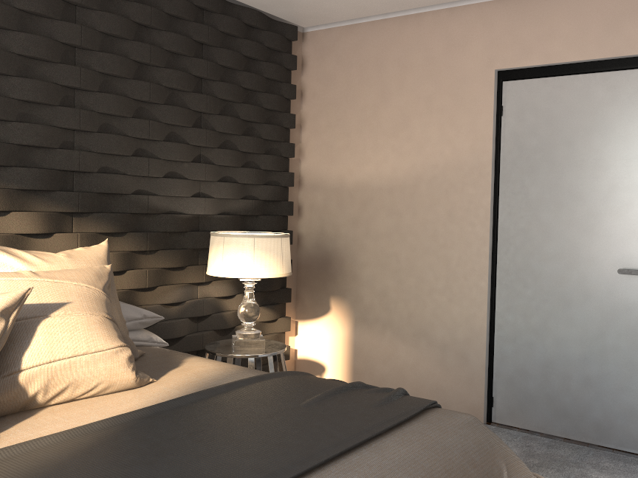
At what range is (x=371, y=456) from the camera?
1735 mm

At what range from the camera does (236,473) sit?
154 centimetres

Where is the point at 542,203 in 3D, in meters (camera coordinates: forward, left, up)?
(3.61, -1.27, 0.20)

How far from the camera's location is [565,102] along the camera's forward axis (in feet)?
11.5

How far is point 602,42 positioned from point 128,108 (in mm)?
2510

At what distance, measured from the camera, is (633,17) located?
10.6 ft

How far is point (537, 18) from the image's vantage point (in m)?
3.55

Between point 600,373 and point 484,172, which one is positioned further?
point 484,172

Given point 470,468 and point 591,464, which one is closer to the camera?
point 470,468

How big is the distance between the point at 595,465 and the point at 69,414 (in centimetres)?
250

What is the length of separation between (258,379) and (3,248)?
1.06 m

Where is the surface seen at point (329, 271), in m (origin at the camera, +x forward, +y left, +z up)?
(4.51, -0.08, -0.22)

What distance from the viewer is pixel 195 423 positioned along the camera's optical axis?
1857mm

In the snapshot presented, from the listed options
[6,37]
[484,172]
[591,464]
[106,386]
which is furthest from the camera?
[484,172]

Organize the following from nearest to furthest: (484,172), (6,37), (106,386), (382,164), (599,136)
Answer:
1. (106,386)
2. (6,37)
3. (599,136)
4. (484,172)
5. (382,164)

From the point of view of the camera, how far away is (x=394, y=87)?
4.15 m

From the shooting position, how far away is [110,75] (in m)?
3.37

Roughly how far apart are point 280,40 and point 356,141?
83 cm

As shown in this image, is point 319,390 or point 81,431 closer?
point 81,431

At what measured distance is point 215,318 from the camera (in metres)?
3.99

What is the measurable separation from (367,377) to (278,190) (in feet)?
4.52

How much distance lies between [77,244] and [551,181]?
8.27ft

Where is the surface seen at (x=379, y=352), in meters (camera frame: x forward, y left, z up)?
(4.26, -0.40, -0.75)
